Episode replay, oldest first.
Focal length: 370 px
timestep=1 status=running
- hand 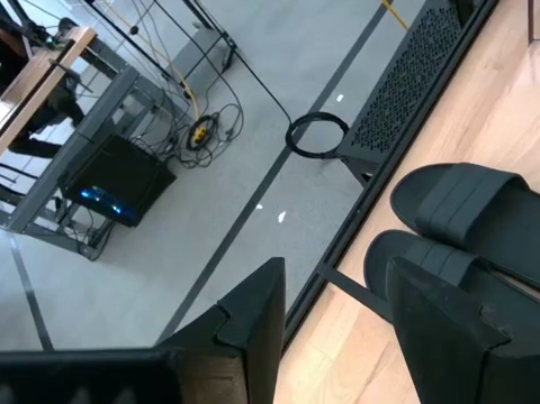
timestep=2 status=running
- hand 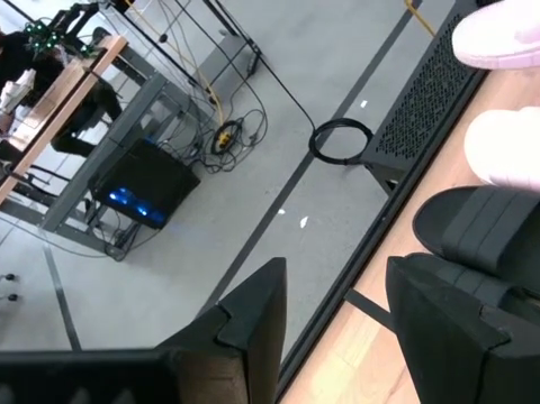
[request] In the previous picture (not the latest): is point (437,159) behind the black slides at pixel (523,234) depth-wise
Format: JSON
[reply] {"answer": true}
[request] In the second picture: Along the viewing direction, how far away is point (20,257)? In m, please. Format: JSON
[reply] {"answer_m": 4.023}
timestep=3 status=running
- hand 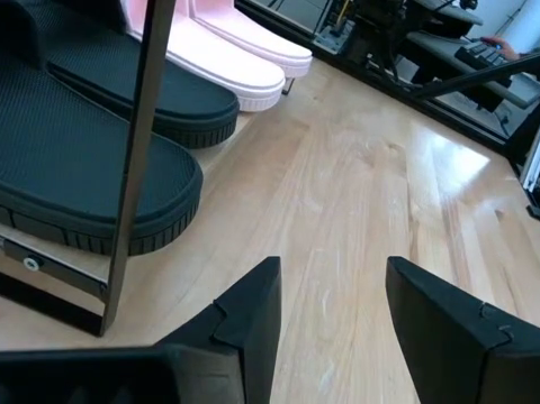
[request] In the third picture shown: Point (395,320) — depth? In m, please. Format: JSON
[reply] {"answer_m": 0.095}
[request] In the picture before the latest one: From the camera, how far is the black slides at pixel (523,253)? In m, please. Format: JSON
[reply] {"answer_m": 0.327}
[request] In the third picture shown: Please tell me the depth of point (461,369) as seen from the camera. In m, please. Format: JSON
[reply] {"answer_m": 0.063}
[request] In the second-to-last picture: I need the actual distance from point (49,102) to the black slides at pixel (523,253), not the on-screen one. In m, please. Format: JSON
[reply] {"answer_m": 2.798}
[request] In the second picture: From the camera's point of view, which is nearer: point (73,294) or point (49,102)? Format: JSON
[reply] {"answer": "point (49,102)"}
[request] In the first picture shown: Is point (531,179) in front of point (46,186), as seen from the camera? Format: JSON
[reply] {"answer": true}
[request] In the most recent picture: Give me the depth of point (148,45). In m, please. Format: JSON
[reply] {"answer_m": 0.100}
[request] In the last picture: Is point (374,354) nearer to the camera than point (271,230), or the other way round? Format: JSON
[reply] {"answer": "point (374,354)"}
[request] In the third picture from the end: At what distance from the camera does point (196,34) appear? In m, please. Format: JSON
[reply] {"answer_m": 3.128}
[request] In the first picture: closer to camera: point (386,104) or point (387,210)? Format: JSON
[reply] {"answer": "point (387,210)"}
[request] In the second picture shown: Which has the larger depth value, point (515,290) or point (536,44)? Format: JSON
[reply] {"answer": "point (515,290)"}
